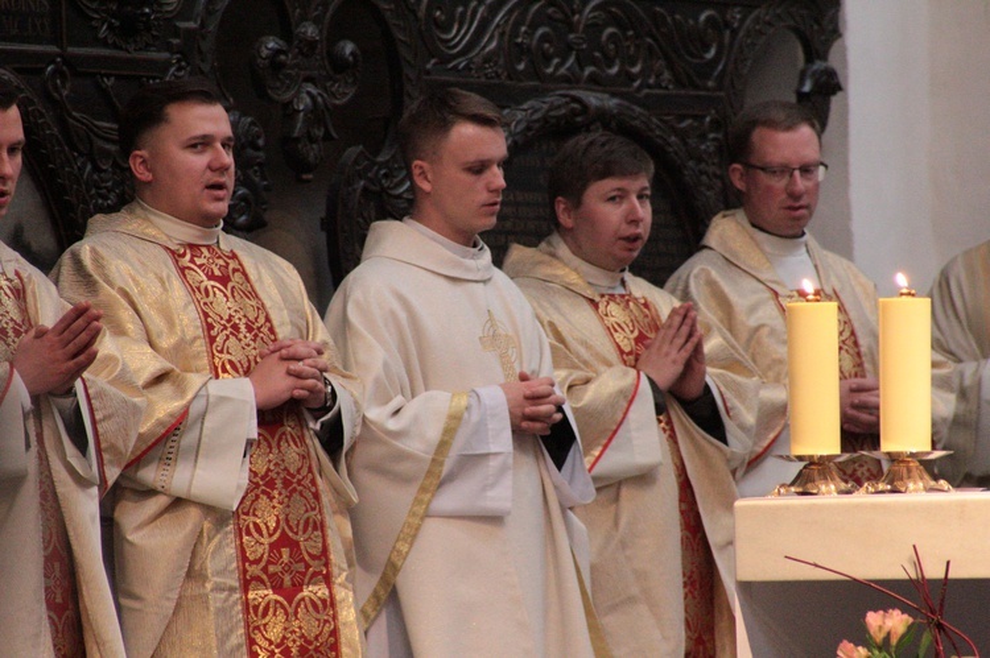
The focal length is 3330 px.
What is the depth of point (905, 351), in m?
5.273
